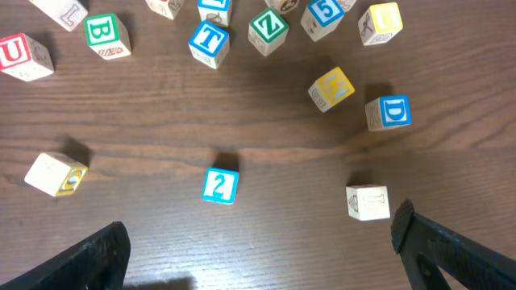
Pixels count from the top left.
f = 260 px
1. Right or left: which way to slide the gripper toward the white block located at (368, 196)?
right
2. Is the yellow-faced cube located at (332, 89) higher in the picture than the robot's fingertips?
yes
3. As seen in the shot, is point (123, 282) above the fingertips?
no
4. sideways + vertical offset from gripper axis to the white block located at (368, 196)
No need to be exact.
right 11 cm / down 8 cm
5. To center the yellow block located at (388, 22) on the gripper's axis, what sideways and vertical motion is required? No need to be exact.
right 14 cm / up 7 cm
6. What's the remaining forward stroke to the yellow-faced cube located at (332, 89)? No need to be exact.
19 cm
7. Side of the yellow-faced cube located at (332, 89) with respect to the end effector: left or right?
right
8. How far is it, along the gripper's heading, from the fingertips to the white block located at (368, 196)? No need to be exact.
14 cm
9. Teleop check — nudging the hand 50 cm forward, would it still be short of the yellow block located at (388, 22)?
no
